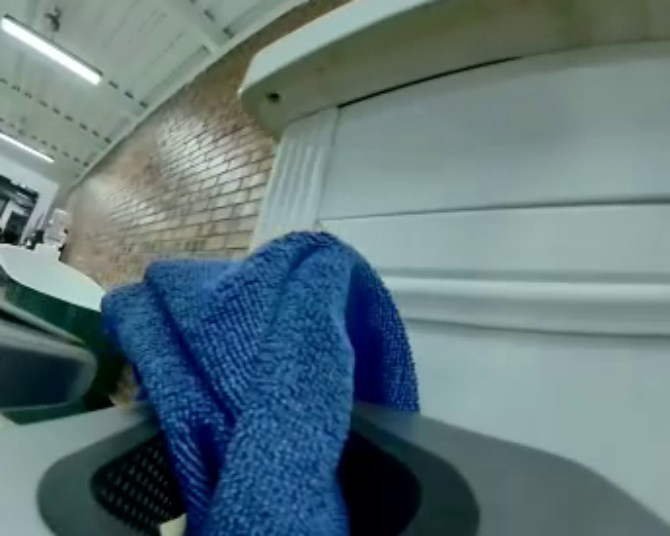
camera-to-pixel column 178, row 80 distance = 2.4 m
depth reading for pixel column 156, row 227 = 1.3 m
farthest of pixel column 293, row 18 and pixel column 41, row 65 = Pixel column 41, row 65
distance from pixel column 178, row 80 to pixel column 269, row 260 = 3.3 m
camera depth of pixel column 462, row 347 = 0.1 m
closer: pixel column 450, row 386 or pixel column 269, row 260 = Pixel column 269, row 260
